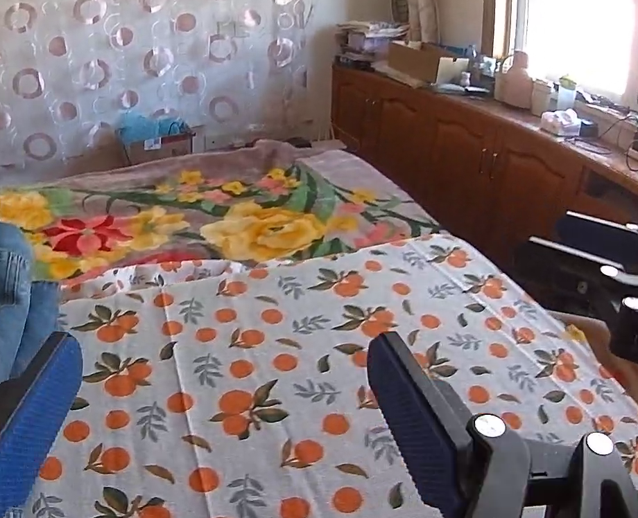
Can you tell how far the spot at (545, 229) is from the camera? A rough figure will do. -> I'd say 1.23 m.
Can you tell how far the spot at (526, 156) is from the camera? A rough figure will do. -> I'd say 1.23 m.
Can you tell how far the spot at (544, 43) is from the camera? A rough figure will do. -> I'd say 1.40 m.
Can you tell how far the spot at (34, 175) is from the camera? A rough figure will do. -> I'd say 1.52 m.
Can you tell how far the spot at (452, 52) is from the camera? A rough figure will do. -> I'd say 1.57 m.
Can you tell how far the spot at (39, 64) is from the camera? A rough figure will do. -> I'd say 1.31 m.
